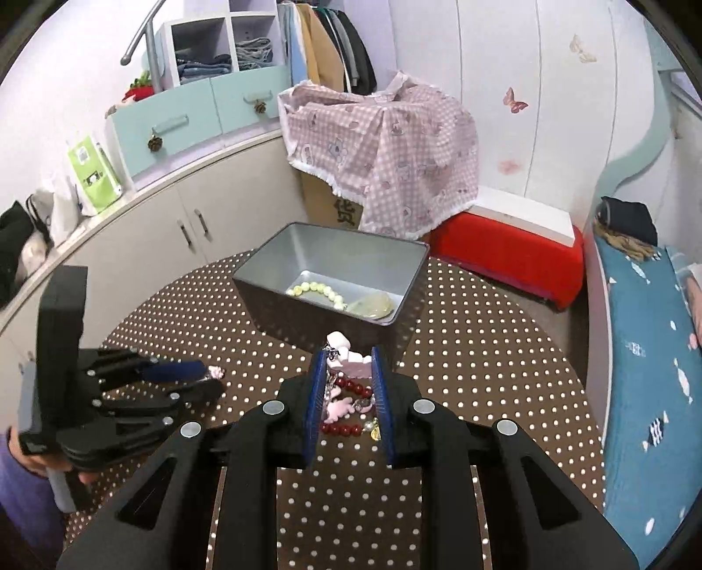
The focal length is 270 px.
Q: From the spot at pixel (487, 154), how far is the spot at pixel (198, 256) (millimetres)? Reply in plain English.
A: About 1422 millimeters.
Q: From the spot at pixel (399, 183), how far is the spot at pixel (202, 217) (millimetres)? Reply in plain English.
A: About 650 millimeters.
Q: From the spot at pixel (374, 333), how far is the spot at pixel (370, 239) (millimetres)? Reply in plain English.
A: About 101 millimeters.
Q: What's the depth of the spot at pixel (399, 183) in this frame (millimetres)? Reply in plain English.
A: 776 millimeters or so.
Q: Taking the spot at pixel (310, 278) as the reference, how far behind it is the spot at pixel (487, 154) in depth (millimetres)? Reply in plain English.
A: Roughly 842 millimeters.
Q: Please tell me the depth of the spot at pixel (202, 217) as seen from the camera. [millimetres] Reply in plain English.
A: 789 millimeters or so.
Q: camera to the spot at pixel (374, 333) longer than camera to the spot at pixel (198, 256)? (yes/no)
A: No.
